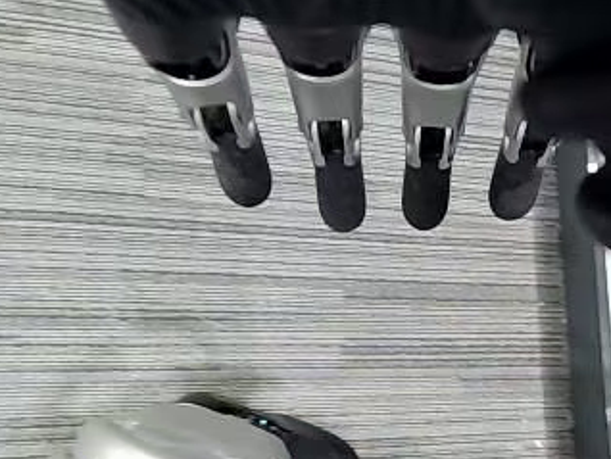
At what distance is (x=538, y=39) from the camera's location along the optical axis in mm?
63

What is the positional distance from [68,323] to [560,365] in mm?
466

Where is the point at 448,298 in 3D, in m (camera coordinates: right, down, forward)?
(0.143, 0.068, 0.588)

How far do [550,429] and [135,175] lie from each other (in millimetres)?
465

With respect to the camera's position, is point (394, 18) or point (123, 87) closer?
point (394, 18)

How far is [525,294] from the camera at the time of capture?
0.60 metres

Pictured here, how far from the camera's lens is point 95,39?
2.024 ft

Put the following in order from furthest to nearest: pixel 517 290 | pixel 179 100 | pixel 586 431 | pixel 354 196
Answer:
pixel 517 290 → pixel 586 431 → pixel 354 196 → pixel 179 100

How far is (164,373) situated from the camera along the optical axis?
53.6cm

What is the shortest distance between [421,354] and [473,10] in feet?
1.71

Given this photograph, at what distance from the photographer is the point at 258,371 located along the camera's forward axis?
21.40 inches

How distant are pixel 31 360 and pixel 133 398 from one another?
0.277 ft

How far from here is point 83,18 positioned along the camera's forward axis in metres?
0.62

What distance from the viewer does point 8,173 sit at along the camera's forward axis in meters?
0.57

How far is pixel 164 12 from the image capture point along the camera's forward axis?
90mm

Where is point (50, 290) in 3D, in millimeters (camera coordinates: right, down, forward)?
(-210, 56, 547)

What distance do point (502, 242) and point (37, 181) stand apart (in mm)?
433

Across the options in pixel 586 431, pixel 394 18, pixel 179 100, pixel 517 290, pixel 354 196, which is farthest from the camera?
pixel 517 290

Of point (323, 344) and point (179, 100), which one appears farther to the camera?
point (323, 344)

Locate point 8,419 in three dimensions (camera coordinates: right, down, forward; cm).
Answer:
(-23.7, 15.6, 51.3)

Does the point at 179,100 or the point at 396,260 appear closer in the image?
the point at 179,100

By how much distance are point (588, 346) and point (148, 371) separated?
1.309 ft

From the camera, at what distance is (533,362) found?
1.900 ft
